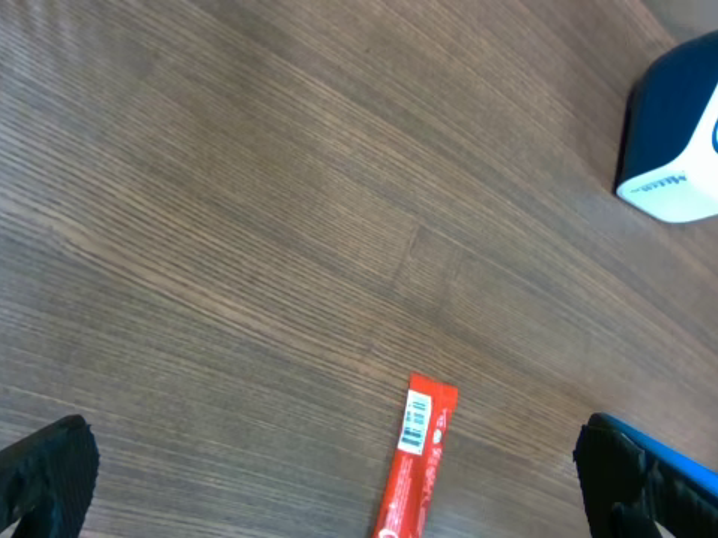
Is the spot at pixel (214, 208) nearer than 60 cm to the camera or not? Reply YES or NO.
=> YES
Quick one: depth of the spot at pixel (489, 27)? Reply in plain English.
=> Looking through the camera, the spot at pixel (489, 27) is about 32.8 cm away.
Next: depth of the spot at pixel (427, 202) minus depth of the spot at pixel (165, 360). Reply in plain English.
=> From the viewpoint, the spot at pixel (427, 202) is farther than the spot at pixel (165, 360) by approximately 7.7 cm.
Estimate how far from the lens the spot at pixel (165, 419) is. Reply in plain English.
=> The scene depth at the spot at pixel (165, 419) is 21.5 cm.
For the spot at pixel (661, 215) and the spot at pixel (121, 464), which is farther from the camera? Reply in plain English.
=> Between the spot at pixel (661, 215) and the spot at pixel (121, 464), the object deeper in the scene is the spot at pixel (661, 215).
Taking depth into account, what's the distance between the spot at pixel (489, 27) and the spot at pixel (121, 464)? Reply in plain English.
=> Straight-line distance, the spot at pixel (489, 27) to the spot at pixel (121, 464): 33.5 cm.
